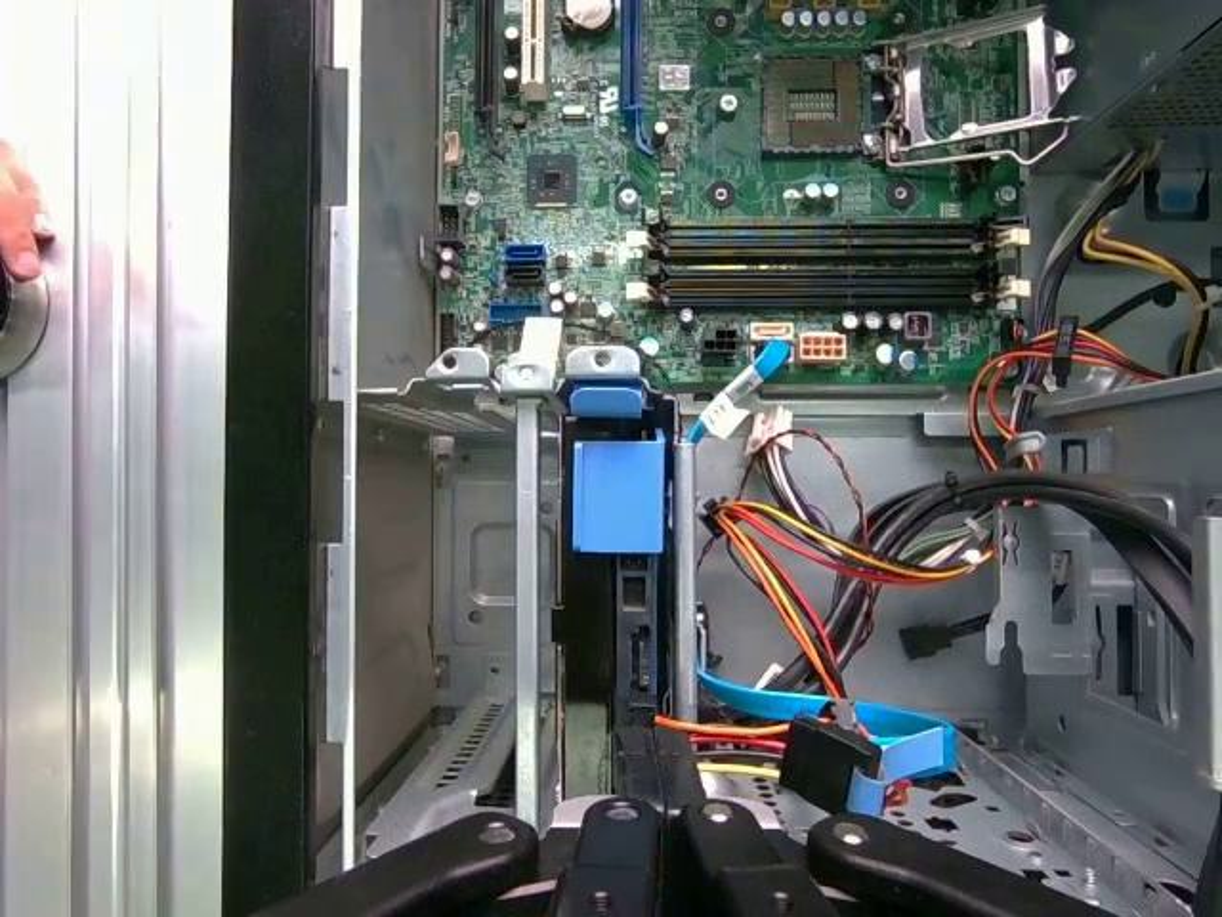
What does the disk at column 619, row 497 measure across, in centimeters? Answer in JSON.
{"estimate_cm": 2}
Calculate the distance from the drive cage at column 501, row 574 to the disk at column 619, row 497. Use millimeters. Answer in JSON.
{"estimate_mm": 169}
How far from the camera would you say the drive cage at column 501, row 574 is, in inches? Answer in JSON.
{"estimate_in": 13}
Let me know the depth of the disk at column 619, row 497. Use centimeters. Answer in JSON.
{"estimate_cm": 18}
